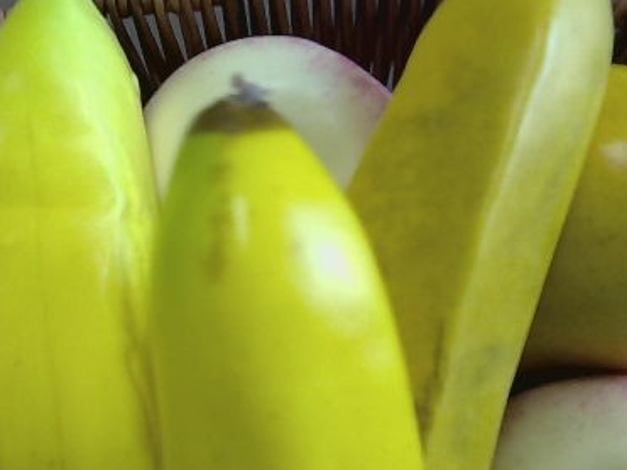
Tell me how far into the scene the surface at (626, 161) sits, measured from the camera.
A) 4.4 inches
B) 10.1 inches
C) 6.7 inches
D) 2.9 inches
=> C
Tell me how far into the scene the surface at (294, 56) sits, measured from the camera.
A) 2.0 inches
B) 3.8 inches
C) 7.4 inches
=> C
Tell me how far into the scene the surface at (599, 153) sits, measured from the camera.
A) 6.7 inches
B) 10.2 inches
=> A
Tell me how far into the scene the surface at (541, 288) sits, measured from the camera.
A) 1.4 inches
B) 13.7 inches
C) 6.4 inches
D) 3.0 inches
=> C
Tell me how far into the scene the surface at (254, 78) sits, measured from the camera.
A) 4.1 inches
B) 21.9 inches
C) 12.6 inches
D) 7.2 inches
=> D
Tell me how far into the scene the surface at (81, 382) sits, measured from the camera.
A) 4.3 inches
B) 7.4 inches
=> A
